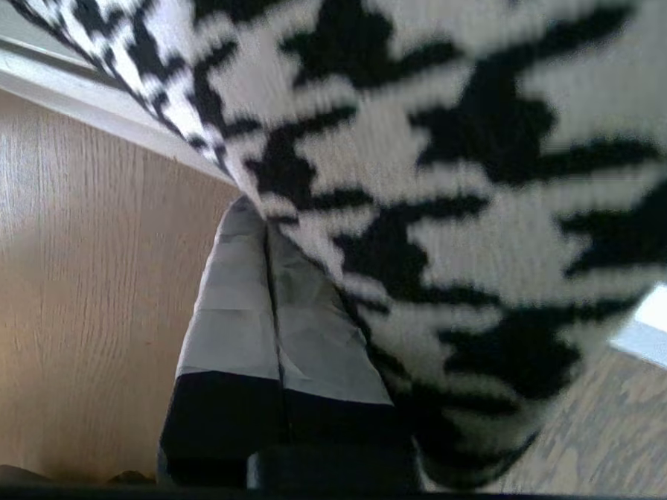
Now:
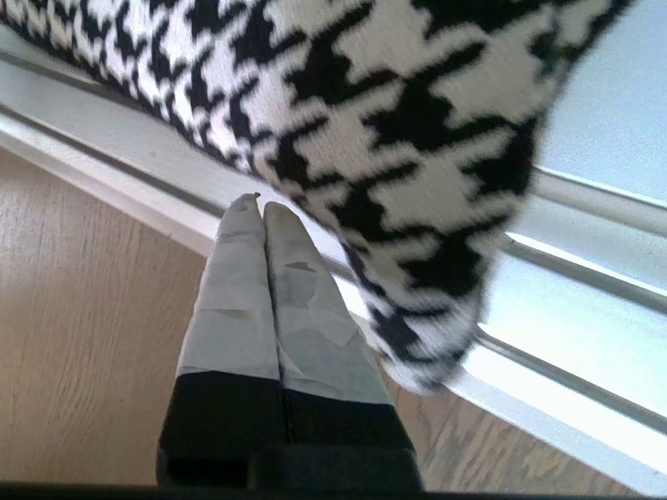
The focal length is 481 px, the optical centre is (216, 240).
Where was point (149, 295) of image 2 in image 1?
[162, 231]
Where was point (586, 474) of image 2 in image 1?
out of view
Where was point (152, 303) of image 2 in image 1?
[166, 239]
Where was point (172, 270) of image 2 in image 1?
[184, 200]
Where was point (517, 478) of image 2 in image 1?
[609, 403]
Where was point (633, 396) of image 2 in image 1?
out of view
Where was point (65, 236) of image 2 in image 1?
[63, 174]
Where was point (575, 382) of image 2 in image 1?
out of view
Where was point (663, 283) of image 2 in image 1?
out of view
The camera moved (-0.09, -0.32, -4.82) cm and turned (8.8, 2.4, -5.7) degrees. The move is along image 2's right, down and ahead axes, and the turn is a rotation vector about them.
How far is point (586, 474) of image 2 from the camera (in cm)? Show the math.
Match in image 1: out of view, so can't triangulate
Depth by eye ≈ 24.8 cm
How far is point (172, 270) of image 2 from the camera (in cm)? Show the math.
Match in image 1: (184, 200)
Lens distortion: small
Without the rotation = (184, 200) rotated by (-8.8, -2.4, 5.7) degrees = (164, 270)
Disparity in x = 164 − 172 = -8 px, too small to triangulate
Depth by eye ≈ 39.3 cm
